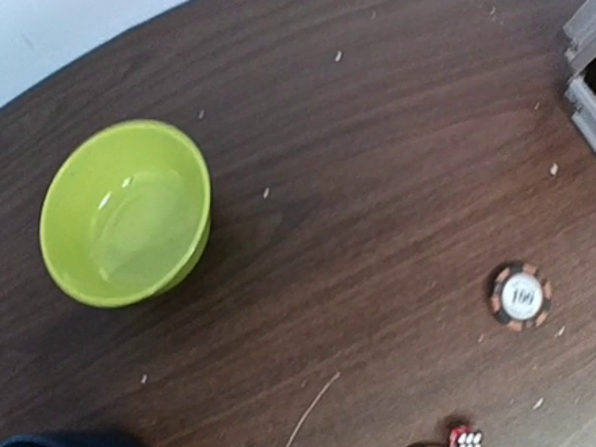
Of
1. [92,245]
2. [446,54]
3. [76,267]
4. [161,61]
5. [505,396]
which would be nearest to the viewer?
[505,396]

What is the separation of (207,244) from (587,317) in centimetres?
25.2

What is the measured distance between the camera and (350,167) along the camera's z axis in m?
0.30

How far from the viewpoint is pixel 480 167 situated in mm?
290

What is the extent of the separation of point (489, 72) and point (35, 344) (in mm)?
392

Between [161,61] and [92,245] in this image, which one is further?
[161,61]

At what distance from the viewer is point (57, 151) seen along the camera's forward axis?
0.34 meters

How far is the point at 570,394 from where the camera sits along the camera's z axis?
23.3 centimetres

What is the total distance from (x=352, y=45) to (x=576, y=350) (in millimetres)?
271

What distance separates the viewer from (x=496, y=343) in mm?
251

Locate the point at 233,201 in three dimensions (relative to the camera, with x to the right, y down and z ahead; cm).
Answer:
(-4.3, -1.5, 30.2)

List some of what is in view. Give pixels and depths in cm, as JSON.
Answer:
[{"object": "lime-green bowl", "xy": [126, 210], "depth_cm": 29.4}, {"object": "red die", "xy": [465, 436], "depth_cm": 22.9}]

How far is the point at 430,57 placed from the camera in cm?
32.5

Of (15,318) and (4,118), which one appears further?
(4,118)

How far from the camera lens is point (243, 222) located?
29.6 centimetres

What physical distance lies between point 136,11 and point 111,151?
17.6cm

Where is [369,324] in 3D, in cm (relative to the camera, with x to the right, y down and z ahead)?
(4.2, 6.0, 26.4)

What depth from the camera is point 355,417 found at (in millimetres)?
246
